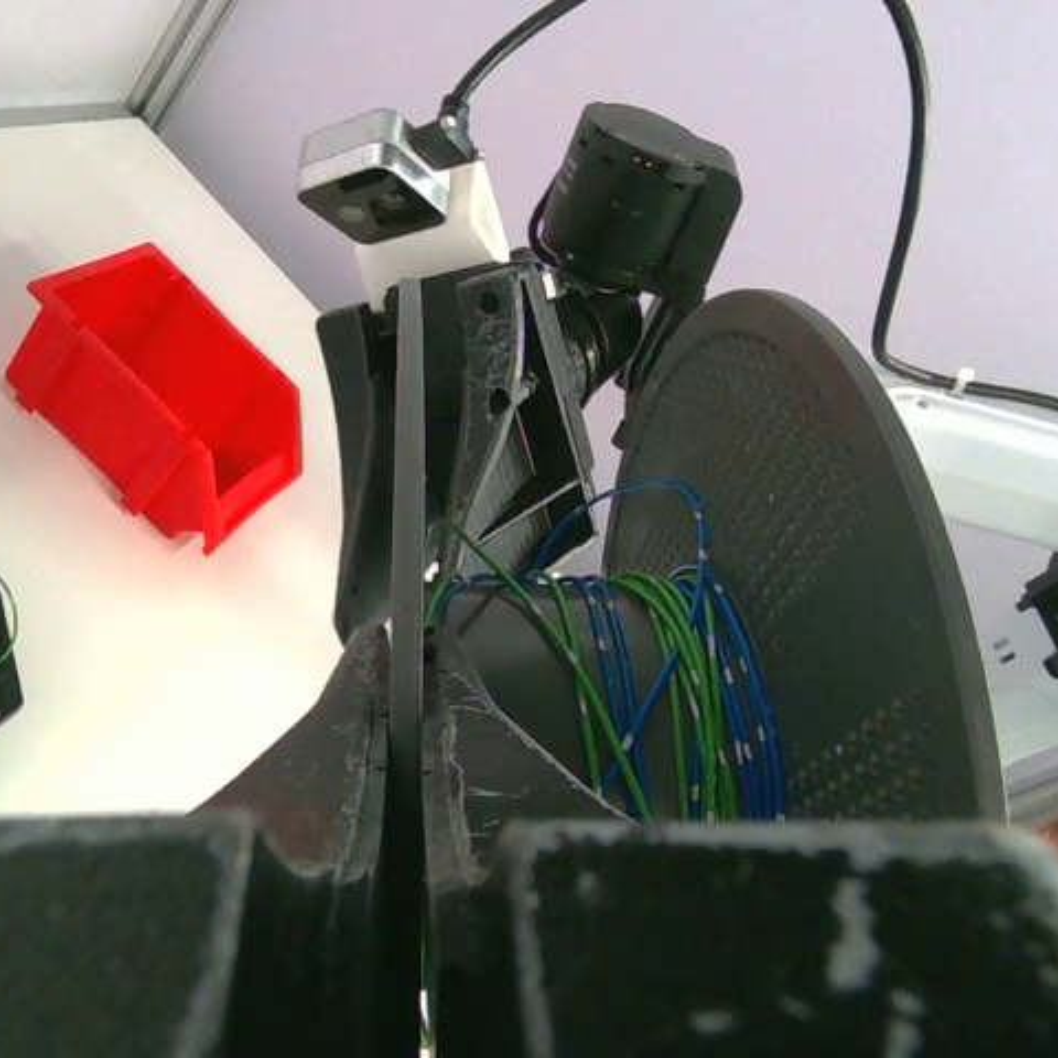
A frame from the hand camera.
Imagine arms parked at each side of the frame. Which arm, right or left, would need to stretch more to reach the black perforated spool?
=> left
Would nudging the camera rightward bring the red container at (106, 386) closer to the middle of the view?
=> no
